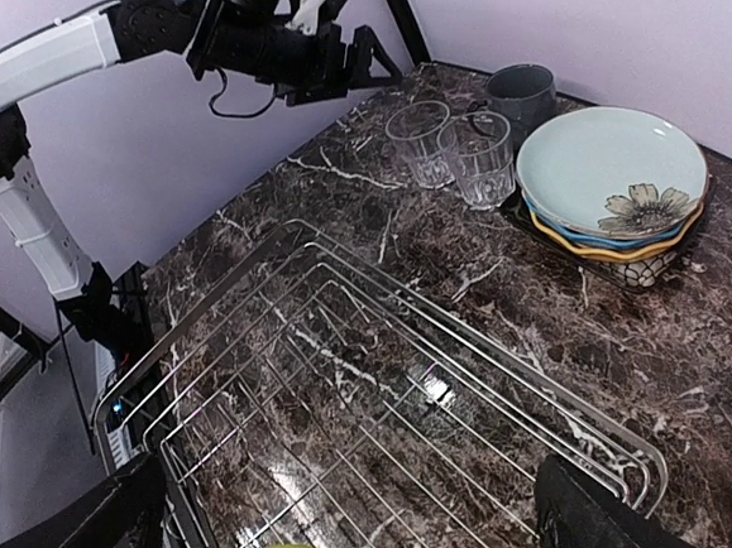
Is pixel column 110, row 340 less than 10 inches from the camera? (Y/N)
N
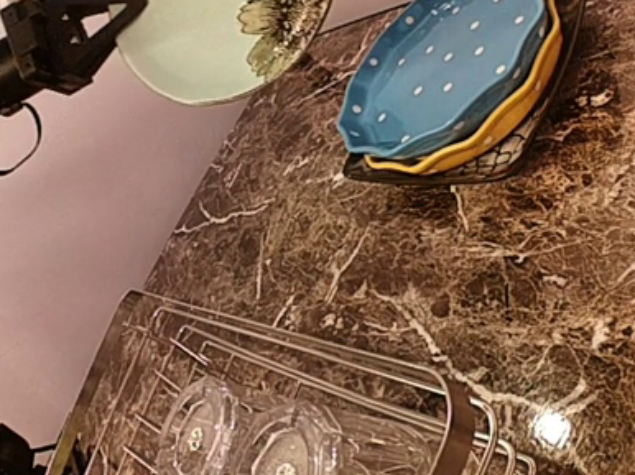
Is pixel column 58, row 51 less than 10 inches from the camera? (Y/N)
N
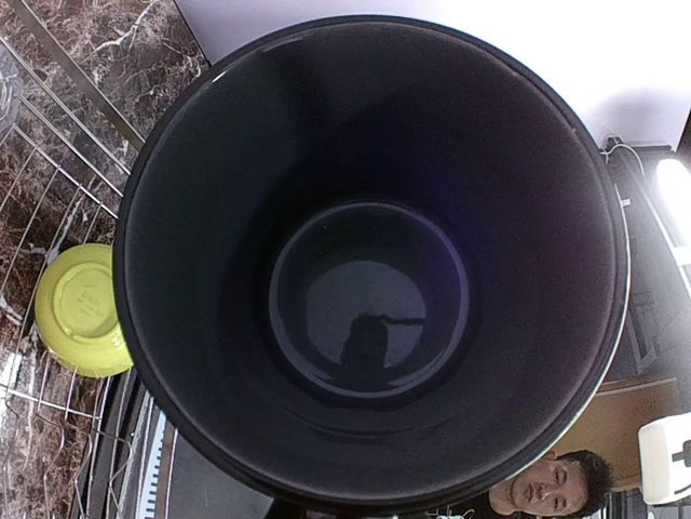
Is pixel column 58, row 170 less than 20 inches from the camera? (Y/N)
Y
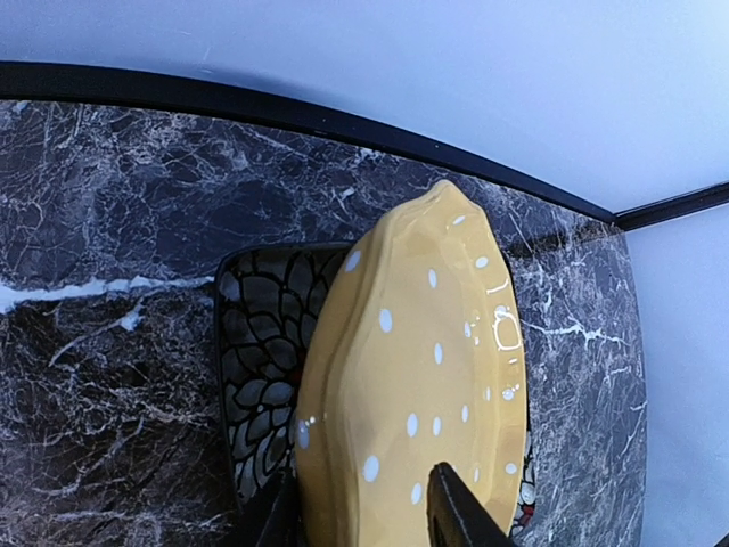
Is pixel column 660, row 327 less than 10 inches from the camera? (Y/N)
N
